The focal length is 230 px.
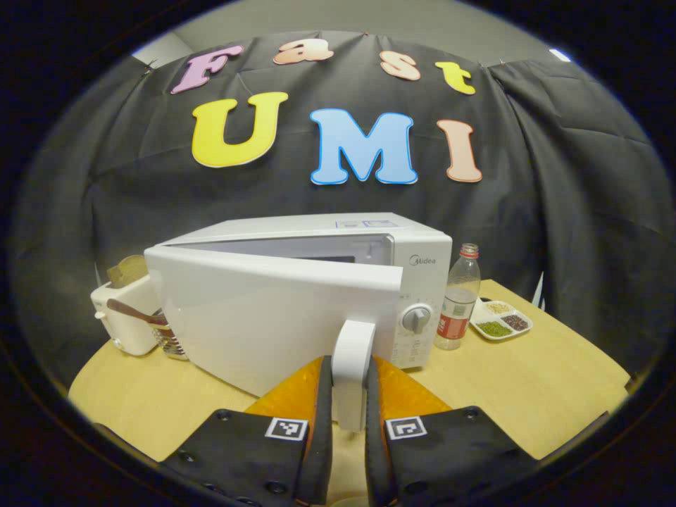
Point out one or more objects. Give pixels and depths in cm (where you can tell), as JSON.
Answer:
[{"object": "red label", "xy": [453, 326], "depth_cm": 36.9}, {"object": "microwave oven", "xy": [319, 296], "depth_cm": 14.5}, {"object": "white toaster", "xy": [125, 320]}, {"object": "control knob", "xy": [416, 319], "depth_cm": 28.1}, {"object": "wooden table", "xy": [530, 380]}, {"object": "door", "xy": [270, 313], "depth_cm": 16.4}]

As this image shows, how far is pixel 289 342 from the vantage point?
0.552ft

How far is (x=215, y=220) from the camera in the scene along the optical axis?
2.154 feet

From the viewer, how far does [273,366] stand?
7.44 inches

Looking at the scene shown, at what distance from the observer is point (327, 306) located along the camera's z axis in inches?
5.72

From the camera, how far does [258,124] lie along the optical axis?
60.8cm

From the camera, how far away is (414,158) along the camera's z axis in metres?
0.687

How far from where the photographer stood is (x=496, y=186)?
0.710m

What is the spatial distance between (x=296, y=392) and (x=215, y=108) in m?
0.934

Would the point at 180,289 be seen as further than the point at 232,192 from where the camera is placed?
No

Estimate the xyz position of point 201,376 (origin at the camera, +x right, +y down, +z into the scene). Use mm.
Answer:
(-260, 258, 302)

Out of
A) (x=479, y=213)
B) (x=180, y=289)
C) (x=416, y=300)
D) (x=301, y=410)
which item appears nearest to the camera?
(x=301, y=410)

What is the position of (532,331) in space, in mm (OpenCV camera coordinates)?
(484, 220, 367)

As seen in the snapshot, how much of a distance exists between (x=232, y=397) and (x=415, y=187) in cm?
81.3

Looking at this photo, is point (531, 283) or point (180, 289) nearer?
point (180, 289)

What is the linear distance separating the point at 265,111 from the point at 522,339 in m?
1.070

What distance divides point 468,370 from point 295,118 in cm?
91.6

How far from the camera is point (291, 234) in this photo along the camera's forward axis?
0.263m
